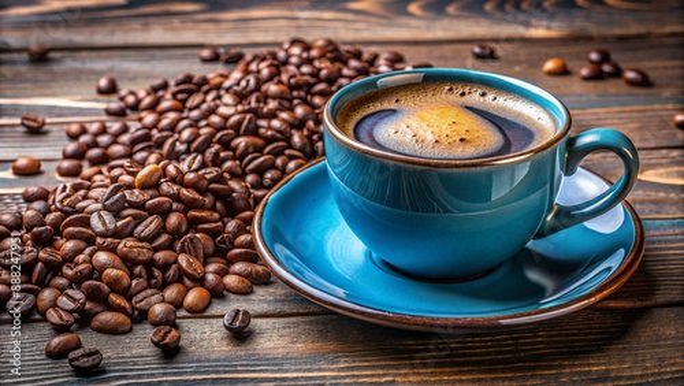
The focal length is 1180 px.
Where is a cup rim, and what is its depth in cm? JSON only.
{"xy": [452, 163], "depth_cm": 39.4}
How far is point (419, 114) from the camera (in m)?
0.45
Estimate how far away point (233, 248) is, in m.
0.47
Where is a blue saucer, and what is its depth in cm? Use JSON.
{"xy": [452, 305], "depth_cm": 41.0}
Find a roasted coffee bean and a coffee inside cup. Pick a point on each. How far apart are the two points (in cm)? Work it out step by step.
Roasted coffee bean: at (251, 271), depth ~ 45.5 cm
Coffee inside cup: at (445, 121), depth ~ 44.2 cm
Gap in the image plane ~ 9.4 cm
Depth gap = 45.5 - 44.2 = 1.3 cm
Total distance = sqrt(gap in the image plane**2 + depth gap**2) = sqrt(9.4**2 + 1.3**2) = 9.5 cm
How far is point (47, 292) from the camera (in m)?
0.44
